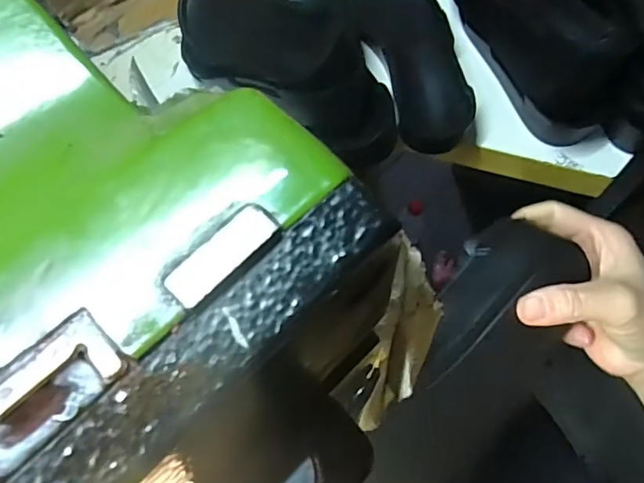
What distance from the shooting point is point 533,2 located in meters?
0.452

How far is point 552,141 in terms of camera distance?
18.83 inches

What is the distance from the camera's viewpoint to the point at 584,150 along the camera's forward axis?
48.2 cm

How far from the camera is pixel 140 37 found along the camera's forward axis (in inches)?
22.10

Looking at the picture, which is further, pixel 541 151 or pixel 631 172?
pixel 631 172

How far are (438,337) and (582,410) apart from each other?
0.345 meters

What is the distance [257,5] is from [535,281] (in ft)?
1.131

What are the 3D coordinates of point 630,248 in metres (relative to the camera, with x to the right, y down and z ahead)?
(0.190, 0.004, 0.310)

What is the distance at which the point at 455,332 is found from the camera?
288mm

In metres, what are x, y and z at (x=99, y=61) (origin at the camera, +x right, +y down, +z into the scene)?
(-0.237, -0.193, 0.545)

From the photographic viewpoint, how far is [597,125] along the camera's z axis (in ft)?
1.533

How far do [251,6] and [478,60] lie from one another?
0.780 feet

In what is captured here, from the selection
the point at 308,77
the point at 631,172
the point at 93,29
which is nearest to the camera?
the point at 308,77

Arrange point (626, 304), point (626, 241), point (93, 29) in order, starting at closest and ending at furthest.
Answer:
point (626, 304) → point (626, 241) → point (93, 29)

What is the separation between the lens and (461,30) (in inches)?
21.28

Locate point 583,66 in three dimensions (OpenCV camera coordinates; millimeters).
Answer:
(217, -145, 416)

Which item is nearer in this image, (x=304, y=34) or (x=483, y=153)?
(x=304, y=34)

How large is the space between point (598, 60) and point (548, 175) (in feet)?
0.386

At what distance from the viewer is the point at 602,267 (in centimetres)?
30.9

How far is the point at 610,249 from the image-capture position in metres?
0.311

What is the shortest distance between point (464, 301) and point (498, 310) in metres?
0.019

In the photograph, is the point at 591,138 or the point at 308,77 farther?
the point at 591,138

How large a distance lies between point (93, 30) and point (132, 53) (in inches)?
2.11
